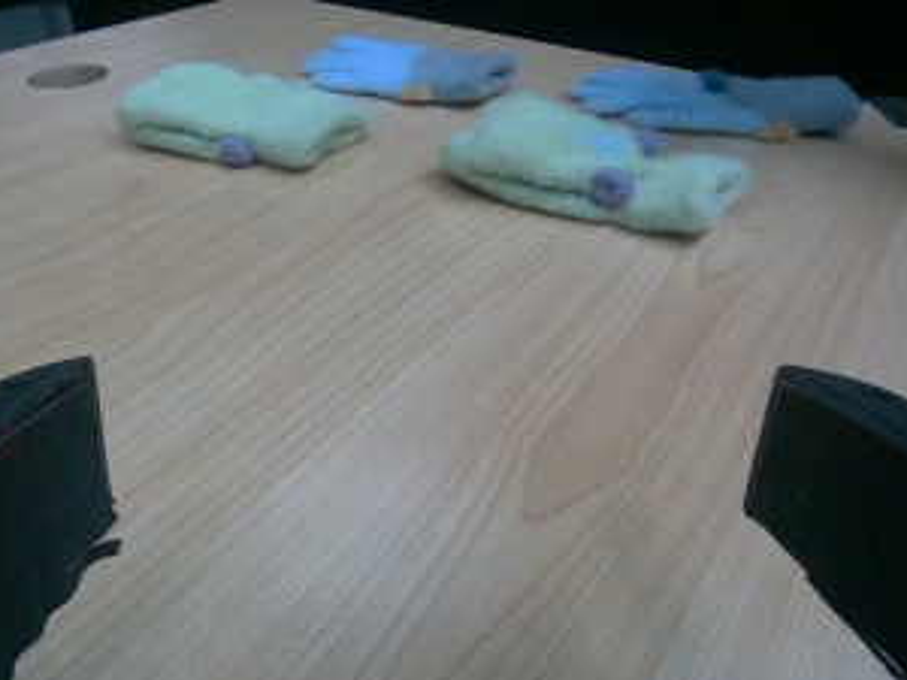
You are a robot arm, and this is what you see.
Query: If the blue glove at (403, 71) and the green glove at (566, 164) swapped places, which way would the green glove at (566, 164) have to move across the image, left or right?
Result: Left.
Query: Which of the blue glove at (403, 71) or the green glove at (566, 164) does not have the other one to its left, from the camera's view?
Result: The blue glove.
